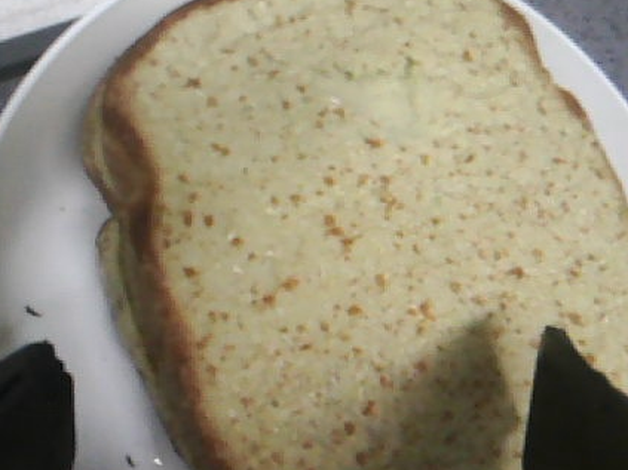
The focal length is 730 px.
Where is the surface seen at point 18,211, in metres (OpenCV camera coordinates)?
(-0.055, -0.004, 0.137)

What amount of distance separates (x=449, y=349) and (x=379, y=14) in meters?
0.069

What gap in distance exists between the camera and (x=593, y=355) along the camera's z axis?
150 millimetres

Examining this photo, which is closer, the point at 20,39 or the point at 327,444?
the point at 327,444

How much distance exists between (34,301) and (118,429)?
30 mm

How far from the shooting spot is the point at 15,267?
13.6 cm

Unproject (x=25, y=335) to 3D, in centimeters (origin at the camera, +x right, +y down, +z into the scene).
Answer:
(-5.3, 1.9, 13.6)

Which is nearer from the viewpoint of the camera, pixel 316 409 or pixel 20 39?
pixel 316 409

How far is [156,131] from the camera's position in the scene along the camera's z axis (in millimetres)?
131

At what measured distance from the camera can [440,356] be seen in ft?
0.448

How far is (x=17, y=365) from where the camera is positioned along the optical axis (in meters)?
0.093

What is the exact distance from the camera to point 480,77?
0.155 m

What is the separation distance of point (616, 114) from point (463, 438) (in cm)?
11.1

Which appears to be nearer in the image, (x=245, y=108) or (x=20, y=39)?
(x=245, y=108)

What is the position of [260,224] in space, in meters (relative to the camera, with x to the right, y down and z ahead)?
(-0.010, -0.002, 0.131)

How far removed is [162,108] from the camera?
13.2 cm

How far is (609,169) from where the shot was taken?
6.48 inches

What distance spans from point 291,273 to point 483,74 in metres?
0.062

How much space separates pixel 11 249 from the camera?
13.5 cm
